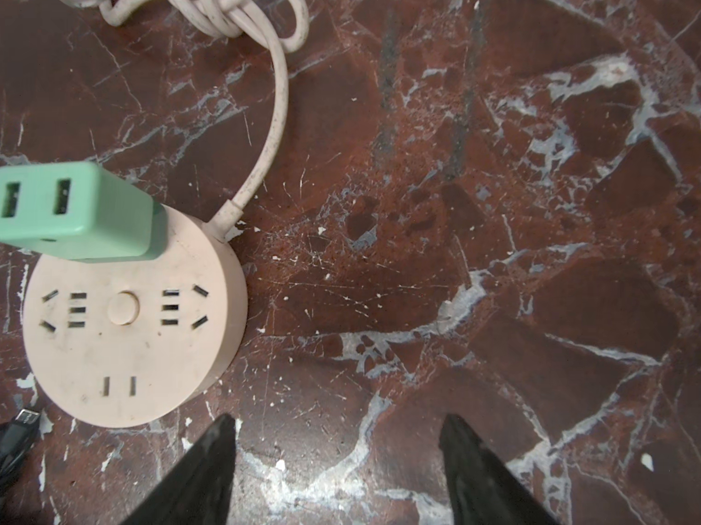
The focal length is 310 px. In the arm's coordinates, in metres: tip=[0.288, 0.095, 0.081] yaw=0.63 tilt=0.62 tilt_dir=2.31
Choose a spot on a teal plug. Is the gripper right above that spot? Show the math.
Teal plug: at (65, 210)
Spot straight below the gripper: (341, 373)
Error right in the image: about -0.091 m
Error up in the image: about 0.065 m
Image right, in the arm's axes = (cos(yaw), sin(yaw)) = (cos(0.63), sin(0.63)) = (0.808, 0.589)
Image up, in the arm's axes = (-sin(yaw), cos(yaw)) = (-0.589, 0.808)
Move = error right * image right + error up * image up = -0.091 * (0.808, 0.589) + 0.065 * (-0.589, 0.808) = (-0.112, -0.001) m
Goal = tip + move = (0.288, 0.095) + (-0.112, -0.001) = (0.176, 0.094) m
Distance to move = sqrt((-0.112)^2 + (-0.001)^2) = 0.112 m
Lined up (within 0.02 m)? 0.112 >= 0.02, so no
